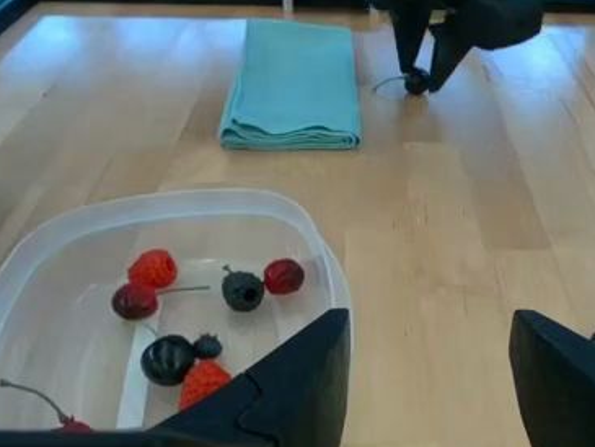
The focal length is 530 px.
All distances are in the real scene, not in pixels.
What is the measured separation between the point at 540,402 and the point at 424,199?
1.029 feet

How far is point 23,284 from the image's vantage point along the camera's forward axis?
318 millimetres

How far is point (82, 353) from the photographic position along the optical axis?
30.1cm

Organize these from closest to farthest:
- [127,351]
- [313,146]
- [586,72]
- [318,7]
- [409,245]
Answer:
[127,351] < [409,245] < [313,146] < [586,72] < [318,7]

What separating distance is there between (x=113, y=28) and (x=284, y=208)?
0.421m

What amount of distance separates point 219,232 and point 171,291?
45mm

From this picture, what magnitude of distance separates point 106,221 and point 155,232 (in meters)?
0.028

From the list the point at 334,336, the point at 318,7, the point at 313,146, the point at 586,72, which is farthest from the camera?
the point at 318,7

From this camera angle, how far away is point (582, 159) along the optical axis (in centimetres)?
41.5

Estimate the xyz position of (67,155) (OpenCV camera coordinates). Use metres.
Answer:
(-0.178, -0.053, 0.451)

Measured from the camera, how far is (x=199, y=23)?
0.647 metres

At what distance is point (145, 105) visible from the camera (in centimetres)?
50.6

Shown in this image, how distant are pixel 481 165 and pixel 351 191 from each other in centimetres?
11.2

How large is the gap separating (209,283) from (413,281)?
12.6 centimetres

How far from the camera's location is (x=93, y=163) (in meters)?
0.439

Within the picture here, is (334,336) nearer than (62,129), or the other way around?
(334,336)

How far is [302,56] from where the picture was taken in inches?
21.10

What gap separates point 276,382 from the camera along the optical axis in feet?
0.243

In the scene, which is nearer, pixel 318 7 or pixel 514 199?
pixel 514 199

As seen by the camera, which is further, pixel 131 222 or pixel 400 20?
pixel 400 20

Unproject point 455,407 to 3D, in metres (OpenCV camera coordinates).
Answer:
(0.081, 0.094, 0.258)

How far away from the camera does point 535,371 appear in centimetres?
8.3

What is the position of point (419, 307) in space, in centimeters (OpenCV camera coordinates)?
(7.4, 5.0, 30.9)
